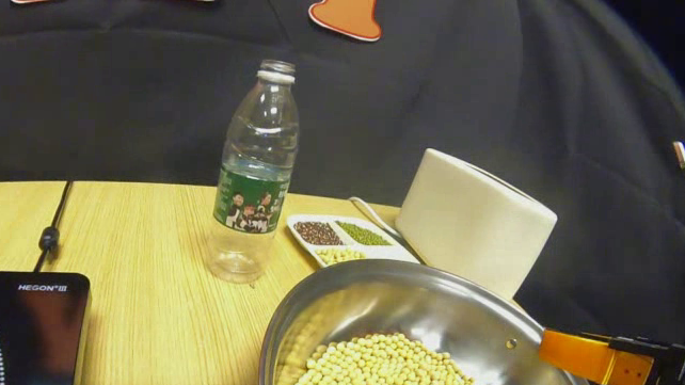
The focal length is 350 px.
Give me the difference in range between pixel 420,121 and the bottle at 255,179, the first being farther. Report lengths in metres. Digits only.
0.443
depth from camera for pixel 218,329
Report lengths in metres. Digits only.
0.239
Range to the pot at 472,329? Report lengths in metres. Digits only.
0.295
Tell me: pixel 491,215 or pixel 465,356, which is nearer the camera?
pixel 465,356
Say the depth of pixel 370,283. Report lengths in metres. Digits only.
0.271
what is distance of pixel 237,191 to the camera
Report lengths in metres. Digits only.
0.286
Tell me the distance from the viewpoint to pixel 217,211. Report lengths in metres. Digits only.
0.301
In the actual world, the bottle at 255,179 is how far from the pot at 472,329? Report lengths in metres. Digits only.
0.257
